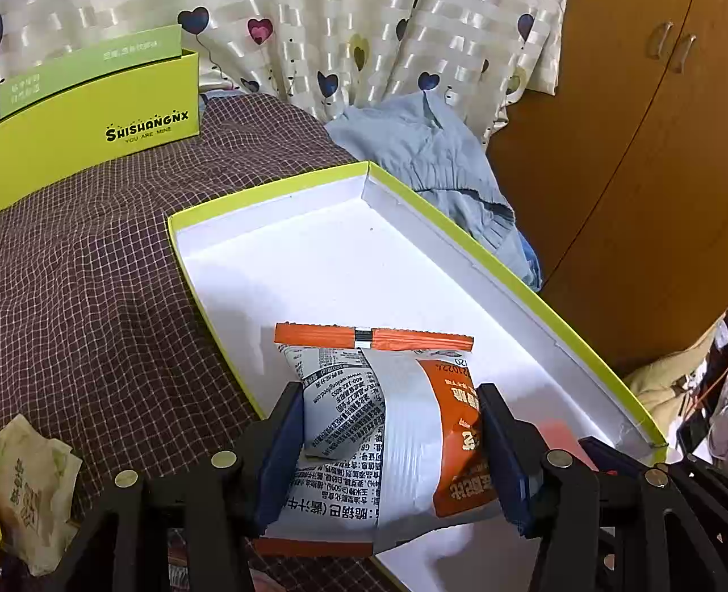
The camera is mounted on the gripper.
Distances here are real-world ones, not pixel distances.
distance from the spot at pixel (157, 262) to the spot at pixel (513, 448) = 22 cm
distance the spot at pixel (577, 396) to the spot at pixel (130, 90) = 45 cm
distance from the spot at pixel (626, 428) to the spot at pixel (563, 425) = 6 cm
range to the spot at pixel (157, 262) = 19 cm
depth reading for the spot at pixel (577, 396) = 18 cm
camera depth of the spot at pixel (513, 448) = 8 cm
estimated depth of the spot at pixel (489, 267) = 20 cm
